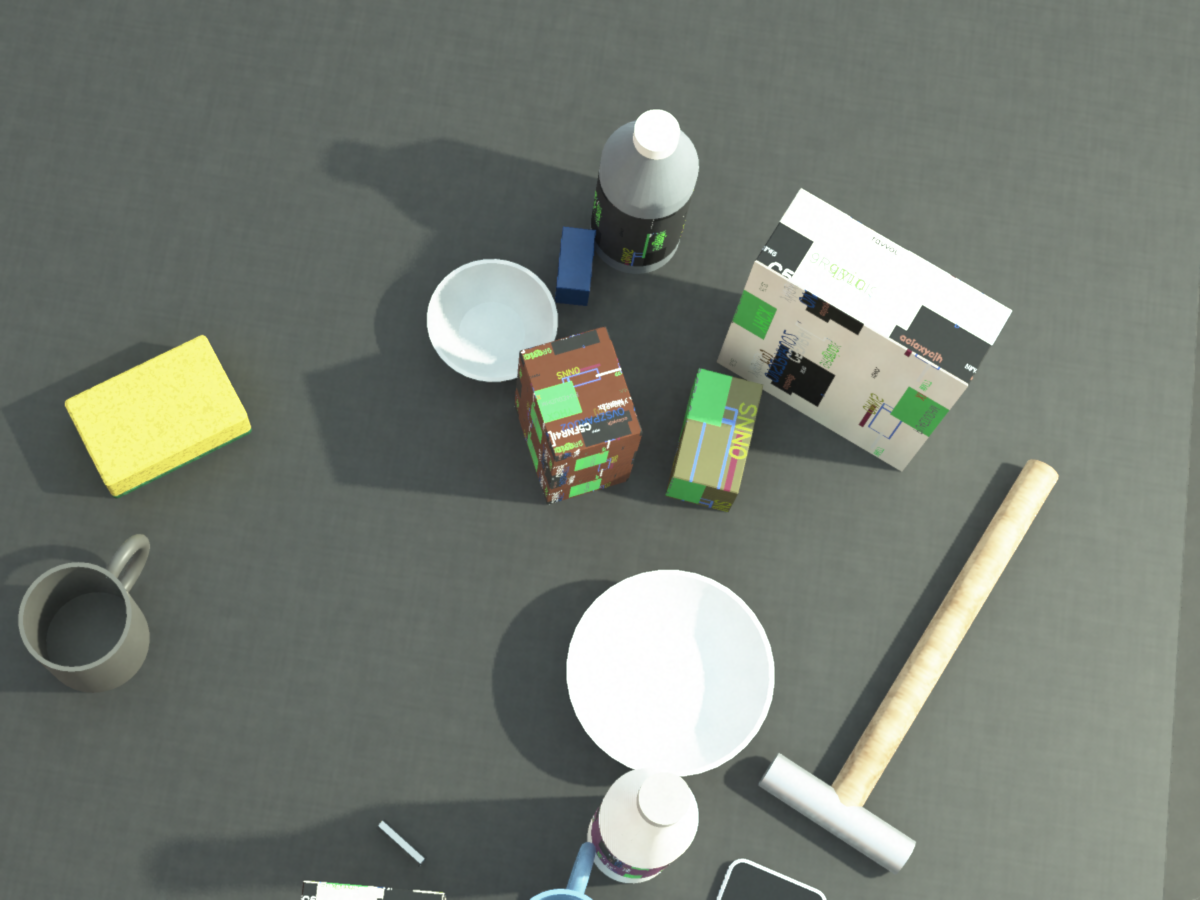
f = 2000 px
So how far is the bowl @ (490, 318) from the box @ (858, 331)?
1.0 ft
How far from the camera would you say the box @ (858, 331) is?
4.2 ft
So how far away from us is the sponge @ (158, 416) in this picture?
4.6 ft
